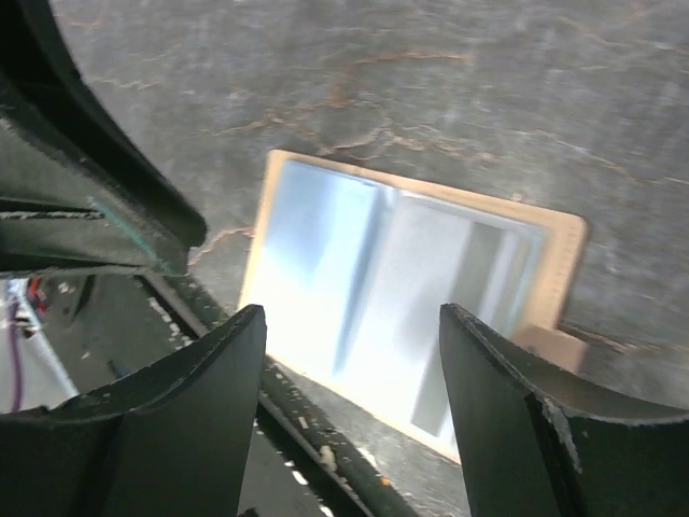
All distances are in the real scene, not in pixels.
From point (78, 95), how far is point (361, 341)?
152 mm

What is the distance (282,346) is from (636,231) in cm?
16.4

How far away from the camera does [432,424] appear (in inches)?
7.30

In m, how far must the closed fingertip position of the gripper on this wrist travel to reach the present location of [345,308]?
0.065

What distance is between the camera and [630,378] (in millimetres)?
151

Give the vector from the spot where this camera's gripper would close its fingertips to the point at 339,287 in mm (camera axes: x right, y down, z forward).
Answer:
(-5, -4, 67)

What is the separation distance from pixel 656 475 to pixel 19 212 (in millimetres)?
189

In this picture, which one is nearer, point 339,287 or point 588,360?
point 588,360

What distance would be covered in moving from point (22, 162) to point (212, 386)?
0.121 meters

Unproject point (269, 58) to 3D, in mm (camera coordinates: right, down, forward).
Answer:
(-42, -111, 260)

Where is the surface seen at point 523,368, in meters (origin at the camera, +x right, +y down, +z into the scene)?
(0.035, 0.022, 0.090)

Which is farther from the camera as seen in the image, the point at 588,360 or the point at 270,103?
the point at 270,103

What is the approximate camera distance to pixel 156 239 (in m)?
0.178

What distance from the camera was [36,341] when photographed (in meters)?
0.411

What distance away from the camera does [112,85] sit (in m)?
0.361

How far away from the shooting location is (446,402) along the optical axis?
0.183 meters

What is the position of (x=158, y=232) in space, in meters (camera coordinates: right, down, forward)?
(-0.070, -0.010, 0.177)

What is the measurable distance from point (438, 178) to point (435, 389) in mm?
87

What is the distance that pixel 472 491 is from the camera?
11.0 centimetres

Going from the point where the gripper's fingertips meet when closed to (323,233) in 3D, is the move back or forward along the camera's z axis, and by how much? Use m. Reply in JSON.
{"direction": "forward", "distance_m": 0.074}

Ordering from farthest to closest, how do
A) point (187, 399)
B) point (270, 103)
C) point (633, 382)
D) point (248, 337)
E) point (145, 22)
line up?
1. point (145, 22)
2. point (270, 103)
3. point (633, 382)
4. point (248, 337)
5. point (187, 399)

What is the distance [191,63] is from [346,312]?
202mm

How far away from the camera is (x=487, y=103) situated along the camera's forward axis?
0.185 m

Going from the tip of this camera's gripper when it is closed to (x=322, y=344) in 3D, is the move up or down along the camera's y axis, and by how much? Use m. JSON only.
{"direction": "down", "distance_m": 0.023}

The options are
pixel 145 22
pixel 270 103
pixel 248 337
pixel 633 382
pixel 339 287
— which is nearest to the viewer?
pixel 248 337

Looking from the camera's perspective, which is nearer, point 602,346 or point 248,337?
point 248,337

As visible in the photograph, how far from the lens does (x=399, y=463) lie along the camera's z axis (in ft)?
0.658
